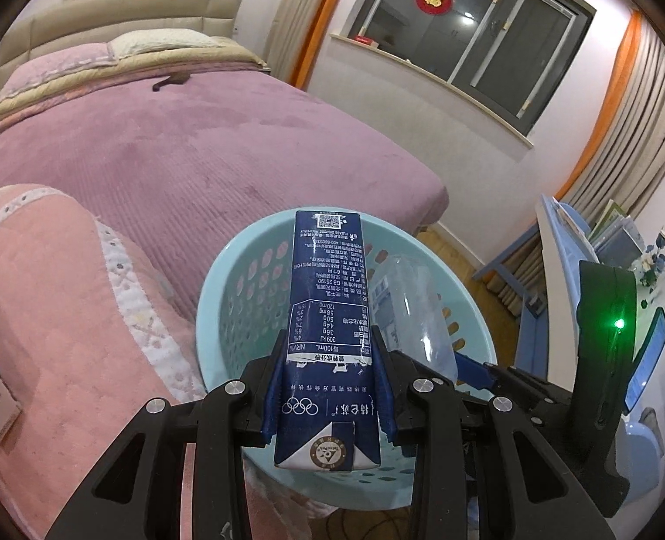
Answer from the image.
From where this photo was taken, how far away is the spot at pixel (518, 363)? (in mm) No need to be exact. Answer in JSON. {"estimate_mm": 1027}
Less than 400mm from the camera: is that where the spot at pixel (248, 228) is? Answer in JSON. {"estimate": true}
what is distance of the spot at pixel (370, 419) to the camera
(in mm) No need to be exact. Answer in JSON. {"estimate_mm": 90}
